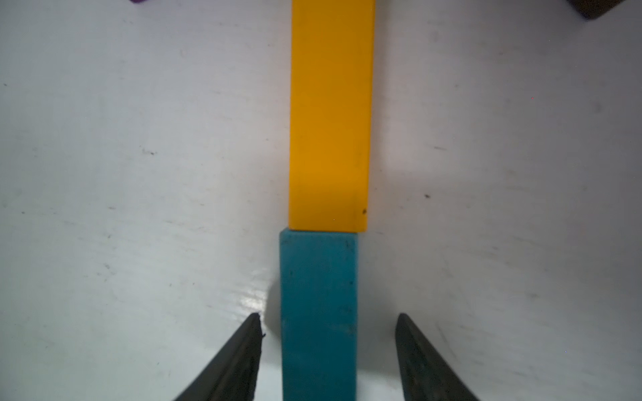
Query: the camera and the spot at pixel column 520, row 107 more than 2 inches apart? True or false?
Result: True.
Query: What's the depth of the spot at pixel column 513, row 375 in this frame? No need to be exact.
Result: 4 inches.
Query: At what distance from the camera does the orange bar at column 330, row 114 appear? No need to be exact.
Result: 3 inches.
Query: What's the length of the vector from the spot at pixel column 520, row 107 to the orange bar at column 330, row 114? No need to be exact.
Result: 3 inches.
